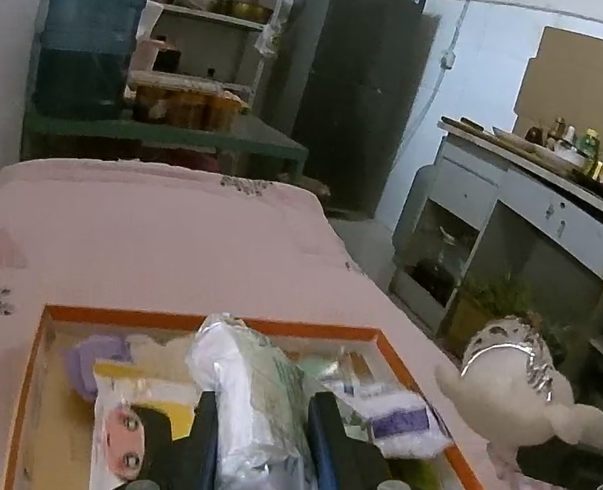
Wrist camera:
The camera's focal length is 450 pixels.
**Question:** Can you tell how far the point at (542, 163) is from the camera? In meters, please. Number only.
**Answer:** 1.219

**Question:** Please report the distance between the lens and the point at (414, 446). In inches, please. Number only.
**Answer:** 9.6

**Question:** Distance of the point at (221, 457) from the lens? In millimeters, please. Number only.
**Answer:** 85

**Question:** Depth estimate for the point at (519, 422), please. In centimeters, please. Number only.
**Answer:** 13.5

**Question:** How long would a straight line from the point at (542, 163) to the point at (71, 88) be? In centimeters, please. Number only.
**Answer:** 136.4

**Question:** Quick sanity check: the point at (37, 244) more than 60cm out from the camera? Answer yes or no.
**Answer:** No

